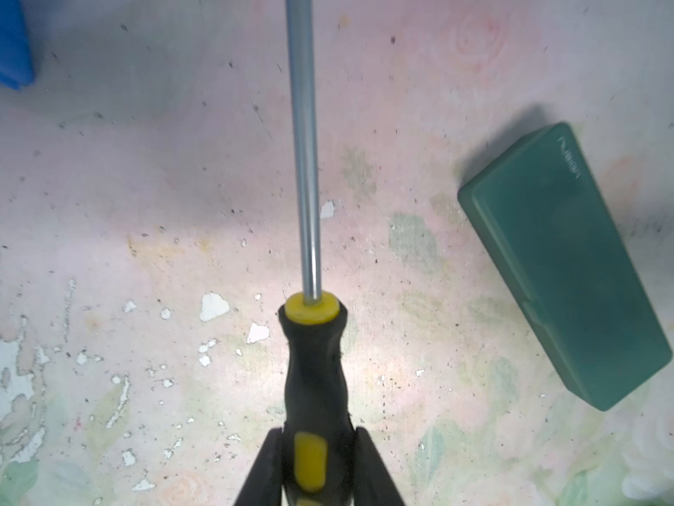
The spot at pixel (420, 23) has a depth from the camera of 17.9 cm.
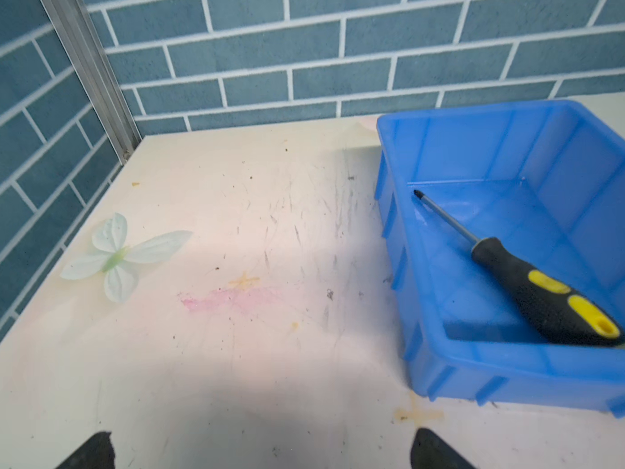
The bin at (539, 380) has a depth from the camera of 12.9 cm.
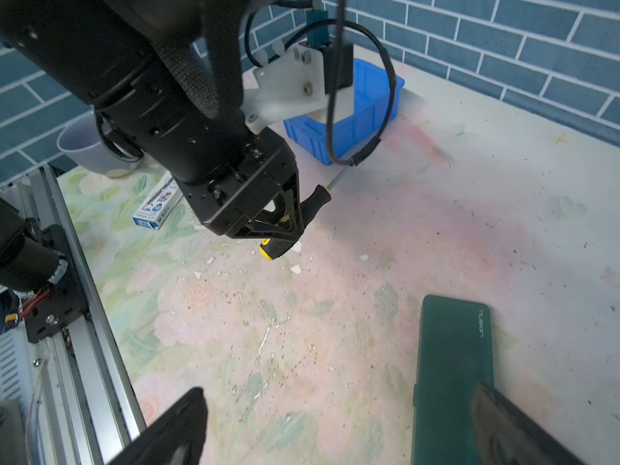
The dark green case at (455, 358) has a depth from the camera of 25.2 cm.
